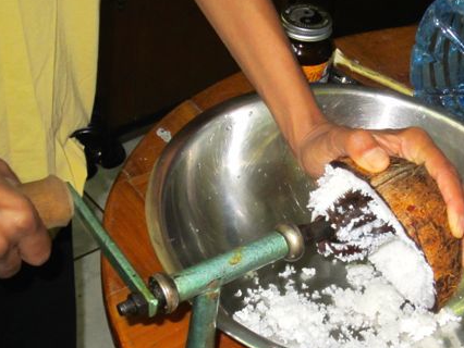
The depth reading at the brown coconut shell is 72.7 centimetres.
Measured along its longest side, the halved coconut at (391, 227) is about 12.0 centimetres.
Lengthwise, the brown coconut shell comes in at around 11.4 centimetres.
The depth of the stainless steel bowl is 83.9 centimetres.
